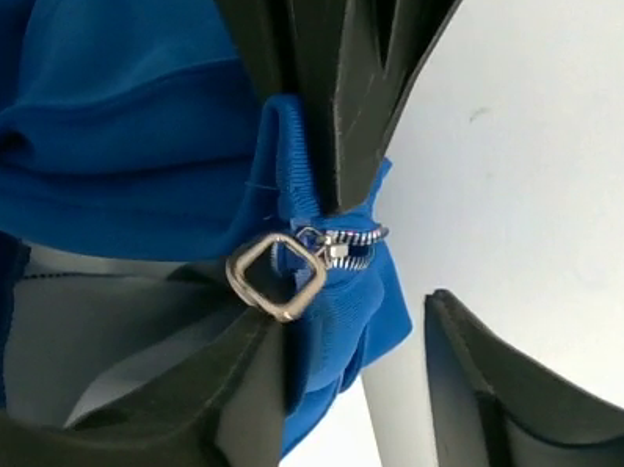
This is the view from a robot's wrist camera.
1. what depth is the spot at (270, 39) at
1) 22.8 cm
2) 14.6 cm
2)
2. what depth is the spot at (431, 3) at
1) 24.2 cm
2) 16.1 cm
2)
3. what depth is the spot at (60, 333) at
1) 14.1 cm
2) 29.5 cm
2)
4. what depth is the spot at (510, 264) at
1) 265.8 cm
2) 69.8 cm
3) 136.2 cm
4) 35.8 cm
2)
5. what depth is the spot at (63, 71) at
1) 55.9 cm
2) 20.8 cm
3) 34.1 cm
2)
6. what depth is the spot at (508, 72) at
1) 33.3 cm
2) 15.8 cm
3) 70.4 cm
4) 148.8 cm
3)
